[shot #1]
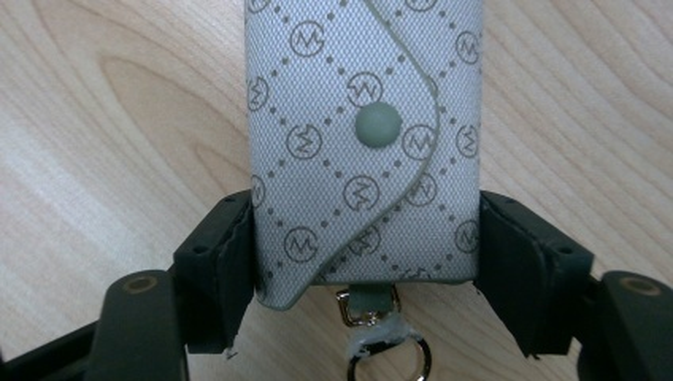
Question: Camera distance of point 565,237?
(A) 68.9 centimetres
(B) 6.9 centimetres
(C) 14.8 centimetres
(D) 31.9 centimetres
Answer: (B) 6.9 centimetres

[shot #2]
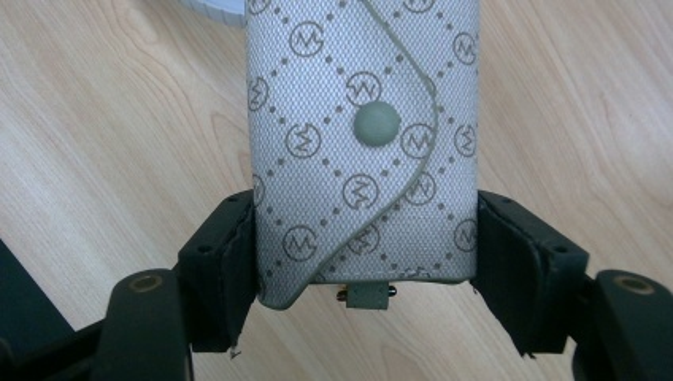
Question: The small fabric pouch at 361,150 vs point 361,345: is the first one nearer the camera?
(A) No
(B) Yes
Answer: (B) Yes

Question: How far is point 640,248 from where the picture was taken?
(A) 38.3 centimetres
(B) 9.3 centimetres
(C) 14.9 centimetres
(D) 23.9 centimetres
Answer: (D) 23.9 centimetres

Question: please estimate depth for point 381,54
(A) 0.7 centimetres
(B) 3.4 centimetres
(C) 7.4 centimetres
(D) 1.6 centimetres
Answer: (C) 7.4 centimetres

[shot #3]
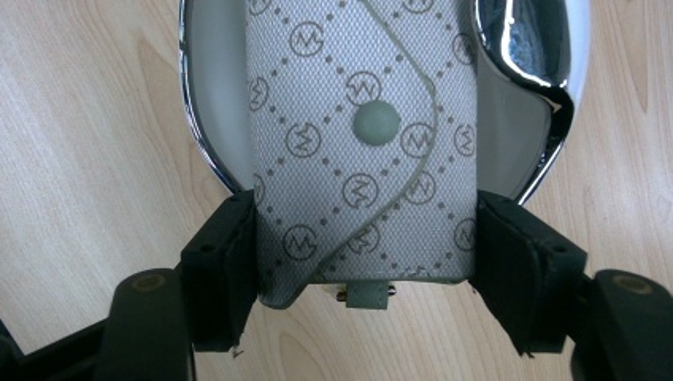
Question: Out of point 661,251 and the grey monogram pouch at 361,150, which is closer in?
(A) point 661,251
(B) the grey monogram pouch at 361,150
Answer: (B) the grey monogram pouch at 361,150

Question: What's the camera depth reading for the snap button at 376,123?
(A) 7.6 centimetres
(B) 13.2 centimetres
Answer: (A) 7.6 centimetres

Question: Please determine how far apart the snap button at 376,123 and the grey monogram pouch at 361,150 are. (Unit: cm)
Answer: 0.7 centimetres.

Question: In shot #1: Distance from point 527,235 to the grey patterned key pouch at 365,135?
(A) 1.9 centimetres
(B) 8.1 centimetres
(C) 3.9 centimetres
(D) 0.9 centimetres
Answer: (C) 3.9 centimetres

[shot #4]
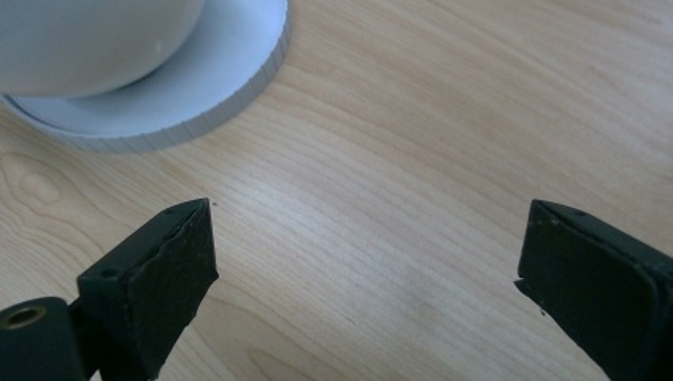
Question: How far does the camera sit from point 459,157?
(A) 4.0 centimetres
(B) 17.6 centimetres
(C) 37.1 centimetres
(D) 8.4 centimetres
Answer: (B) 17.6 centimetres

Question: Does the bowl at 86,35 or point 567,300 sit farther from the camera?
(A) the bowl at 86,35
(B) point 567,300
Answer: (A) the bowl at 86,35

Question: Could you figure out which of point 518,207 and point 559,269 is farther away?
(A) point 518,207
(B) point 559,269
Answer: (A) point 518,207

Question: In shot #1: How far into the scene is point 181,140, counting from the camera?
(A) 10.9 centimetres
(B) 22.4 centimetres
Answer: (A) 10.9 centimetres

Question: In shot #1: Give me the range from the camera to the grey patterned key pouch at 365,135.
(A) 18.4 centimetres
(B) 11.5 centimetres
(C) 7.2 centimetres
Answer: (C) 7.2 centimetres

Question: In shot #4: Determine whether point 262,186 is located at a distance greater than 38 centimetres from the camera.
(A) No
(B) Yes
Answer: (A) No

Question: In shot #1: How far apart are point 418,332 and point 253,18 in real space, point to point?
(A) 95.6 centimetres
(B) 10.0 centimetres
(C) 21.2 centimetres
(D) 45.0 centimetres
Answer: (B) 10.0 centimetres

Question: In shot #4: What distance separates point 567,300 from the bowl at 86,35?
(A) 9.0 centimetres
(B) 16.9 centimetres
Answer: (B) 16.9 centimetres

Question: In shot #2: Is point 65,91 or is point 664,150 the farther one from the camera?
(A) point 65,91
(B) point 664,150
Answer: (B) point 664,150

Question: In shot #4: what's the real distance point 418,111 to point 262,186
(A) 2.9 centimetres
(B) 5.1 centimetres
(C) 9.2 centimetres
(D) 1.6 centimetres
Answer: (C) 9.2 centimetres

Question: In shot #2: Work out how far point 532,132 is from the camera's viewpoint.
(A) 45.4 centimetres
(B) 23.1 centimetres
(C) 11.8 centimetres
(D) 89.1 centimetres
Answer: (B) 23.1 centimetres

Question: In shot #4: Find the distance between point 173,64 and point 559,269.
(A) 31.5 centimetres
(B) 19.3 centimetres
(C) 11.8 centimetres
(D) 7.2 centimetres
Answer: (B) 19.3 centimetres

